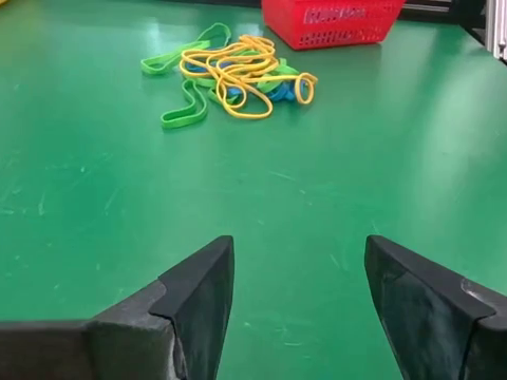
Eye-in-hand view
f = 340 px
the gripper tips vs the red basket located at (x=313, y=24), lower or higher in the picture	lower
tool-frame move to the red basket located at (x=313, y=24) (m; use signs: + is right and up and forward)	[0.037, 0.101, 0.309]
